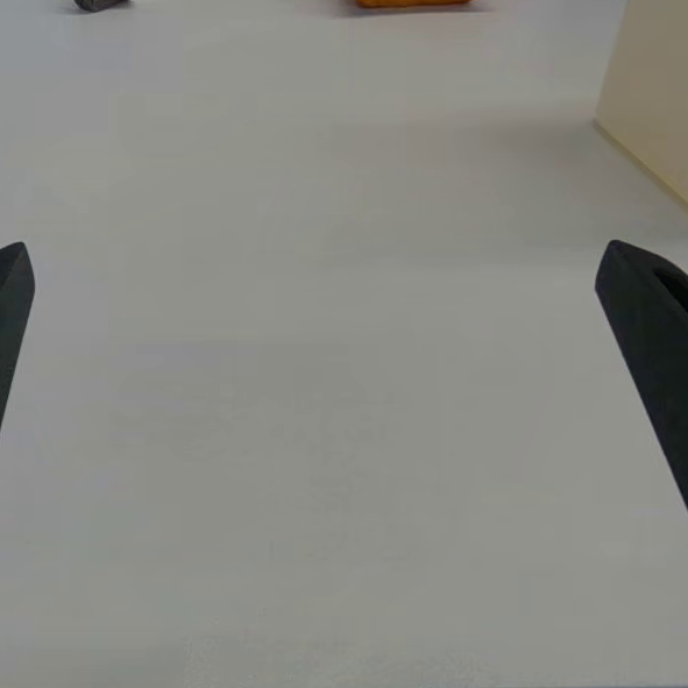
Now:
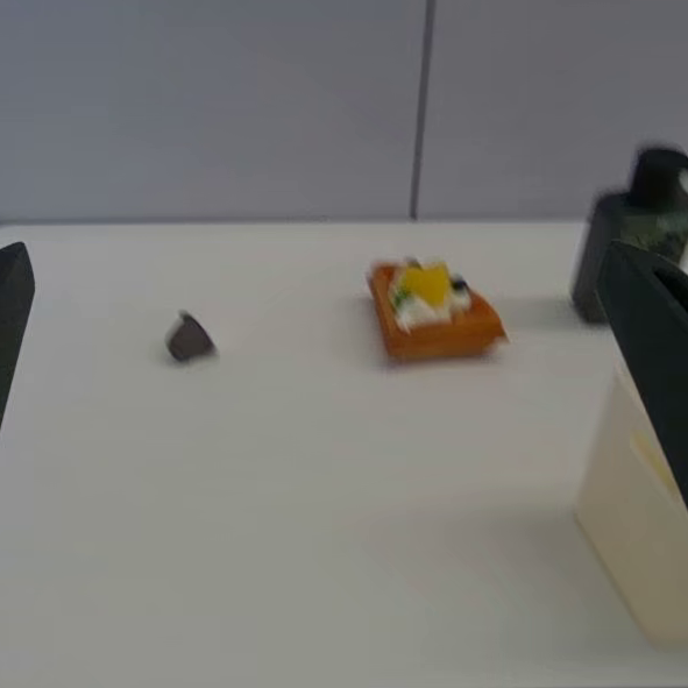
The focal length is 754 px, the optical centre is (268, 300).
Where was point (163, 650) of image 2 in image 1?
[48, 244]
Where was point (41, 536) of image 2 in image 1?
out of view
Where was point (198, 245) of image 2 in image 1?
out of view
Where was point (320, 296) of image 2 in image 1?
out of view
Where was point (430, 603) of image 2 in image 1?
[418, 196]
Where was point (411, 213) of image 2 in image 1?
out of view
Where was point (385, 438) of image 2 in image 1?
[351, 67]
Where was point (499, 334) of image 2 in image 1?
out of view
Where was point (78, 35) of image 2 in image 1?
out of view
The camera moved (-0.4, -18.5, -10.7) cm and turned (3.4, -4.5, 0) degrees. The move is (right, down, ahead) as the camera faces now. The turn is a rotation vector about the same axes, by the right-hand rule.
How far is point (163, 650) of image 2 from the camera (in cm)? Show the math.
Same point in image 1: (48, 244)
Lens distortion: small
Without the rotation = (48, 244) rotated by (-3.4, 4.5, 0) degrees = (111, 290)
Shift in y = 290 − 650 = -360 px
Pixels from centre = 290 − 300 = -10 px
Depth = (focal length × move down − pixels from centre × move ahead) / shift = (754 × (-18.5) − (-10) × (-10.7)) / (-360) = (-13949 − 107) / (-360) = -14056 / (-360) = 39.0 cm
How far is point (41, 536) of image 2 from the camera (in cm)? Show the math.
Same point in image 1: out of view, so can't triangulate
Depth ≈ 44.5 cm
